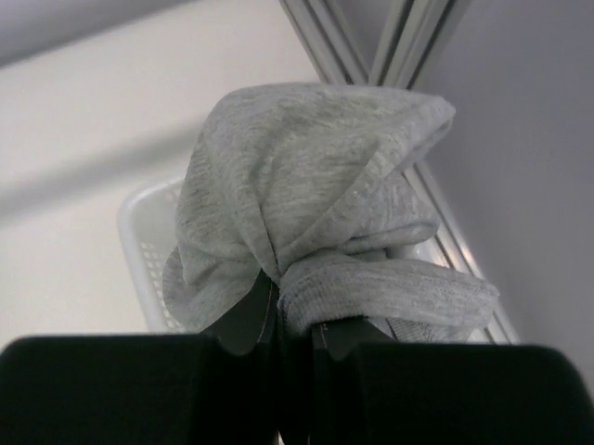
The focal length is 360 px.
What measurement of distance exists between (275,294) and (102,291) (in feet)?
1.343

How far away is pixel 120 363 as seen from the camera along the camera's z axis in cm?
3.3

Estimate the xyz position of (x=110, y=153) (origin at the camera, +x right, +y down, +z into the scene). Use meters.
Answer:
(-0.249, -0.099, 0.478)

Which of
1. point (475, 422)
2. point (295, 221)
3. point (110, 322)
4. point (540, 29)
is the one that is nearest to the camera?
point (475, 422)

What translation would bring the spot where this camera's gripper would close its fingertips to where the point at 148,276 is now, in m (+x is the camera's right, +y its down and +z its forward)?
(-0.142, 0.030, 0.196)

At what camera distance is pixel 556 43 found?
0.238 metres

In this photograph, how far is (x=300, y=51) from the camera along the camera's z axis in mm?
514

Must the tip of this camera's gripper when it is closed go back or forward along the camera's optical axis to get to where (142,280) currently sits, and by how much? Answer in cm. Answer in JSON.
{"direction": "forward", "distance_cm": 19.0}

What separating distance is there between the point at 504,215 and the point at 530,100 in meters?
0.126

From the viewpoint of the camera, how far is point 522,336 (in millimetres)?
427

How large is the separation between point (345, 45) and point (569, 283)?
37.9 centimetres

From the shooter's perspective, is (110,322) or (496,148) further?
(110,322)

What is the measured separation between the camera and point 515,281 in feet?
1.289

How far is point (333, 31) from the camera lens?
48.4 cm

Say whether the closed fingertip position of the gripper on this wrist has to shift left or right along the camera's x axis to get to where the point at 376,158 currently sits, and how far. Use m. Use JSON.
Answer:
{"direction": "right", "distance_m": 0.026}

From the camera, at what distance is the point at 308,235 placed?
11.0 cm

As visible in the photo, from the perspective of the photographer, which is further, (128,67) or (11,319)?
(128,67)

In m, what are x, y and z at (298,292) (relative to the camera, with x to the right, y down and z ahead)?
(0.000, 0.016, 0.089)

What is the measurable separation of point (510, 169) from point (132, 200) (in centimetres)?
36.1

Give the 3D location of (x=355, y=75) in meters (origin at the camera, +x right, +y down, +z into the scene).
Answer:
(0.073, -0.196, 0.466)

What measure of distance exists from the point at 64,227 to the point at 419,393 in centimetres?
52.4

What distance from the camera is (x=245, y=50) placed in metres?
0.514

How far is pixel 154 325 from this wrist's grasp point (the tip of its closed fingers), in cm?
23.4

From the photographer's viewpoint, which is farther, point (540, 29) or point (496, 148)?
point (496, 148)

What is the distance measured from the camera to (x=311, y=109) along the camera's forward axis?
122mm

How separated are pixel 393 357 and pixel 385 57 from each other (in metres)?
0.339

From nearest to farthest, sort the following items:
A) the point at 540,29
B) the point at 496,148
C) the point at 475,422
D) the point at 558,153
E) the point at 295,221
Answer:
the point at 475,422, the point at 295,221, the point at 540,29, the point at 558,153, the point at 496,148
